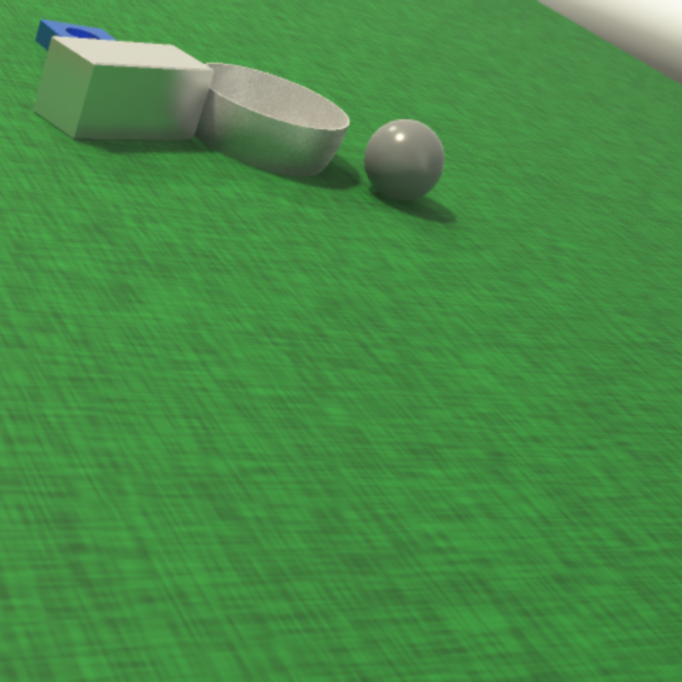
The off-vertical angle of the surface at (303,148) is 7°.
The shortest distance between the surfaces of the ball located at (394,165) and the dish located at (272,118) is 0.5 inches.
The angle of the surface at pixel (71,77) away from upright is 0°.
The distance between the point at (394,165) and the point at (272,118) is 2.7 inches.
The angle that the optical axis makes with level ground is 23°.
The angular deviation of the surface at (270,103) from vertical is 9°.
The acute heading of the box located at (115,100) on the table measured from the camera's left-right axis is 49°.
